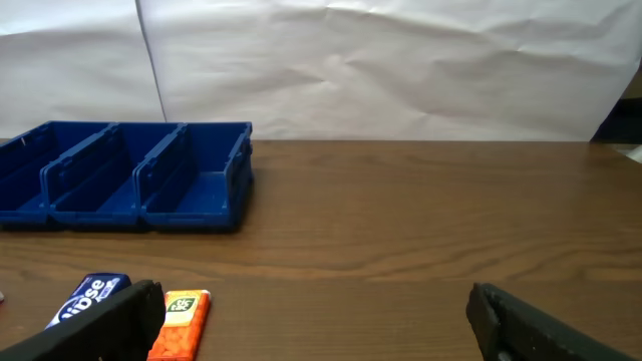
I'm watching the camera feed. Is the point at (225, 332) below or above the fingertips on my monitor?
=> below
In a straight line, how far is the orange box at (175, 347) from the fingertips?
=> 7.8 in
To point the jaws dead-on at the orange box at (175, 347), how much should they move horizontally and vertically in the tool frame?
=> 4.3 in left; 5.8 in down
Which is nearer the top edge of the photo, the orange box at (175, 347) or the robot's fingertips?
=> the robot's fingertips
